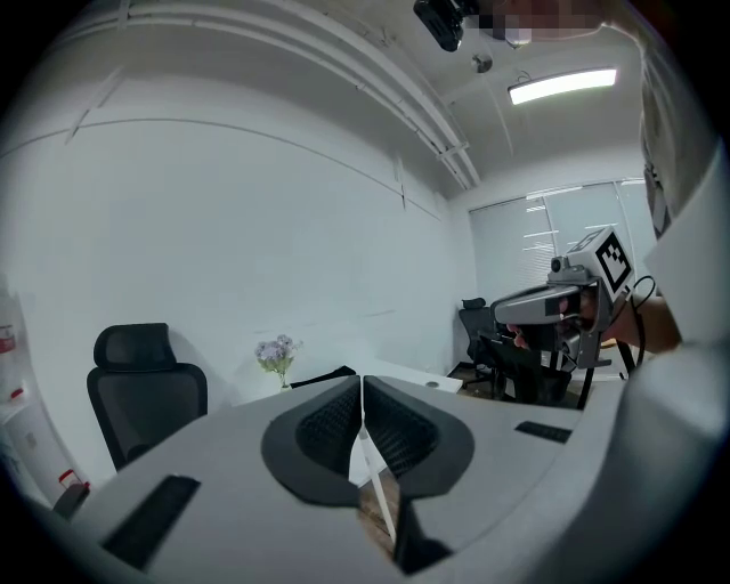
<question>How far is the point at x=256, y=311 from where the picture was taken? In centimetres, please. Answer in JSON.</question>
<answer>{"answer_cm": 65.6}</answer>
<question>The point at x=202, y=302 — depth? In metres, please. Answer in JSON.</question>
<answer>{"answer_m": 0.512}</answer>
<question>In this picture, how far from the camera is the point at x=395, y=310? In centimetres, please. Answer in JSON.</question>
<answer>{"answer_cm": 127.1}</answer>
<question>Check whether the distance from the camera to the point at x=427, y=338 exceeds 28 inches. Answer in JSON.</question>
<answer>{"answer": true}</answer>
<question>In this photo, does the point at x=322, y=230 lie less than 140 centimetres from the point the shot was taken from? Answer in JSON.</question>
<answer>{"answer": true}</answer>
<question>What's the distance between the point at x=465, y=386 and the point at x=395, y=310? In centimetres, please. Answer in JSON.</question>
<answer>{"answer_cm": 150.6}</answer>
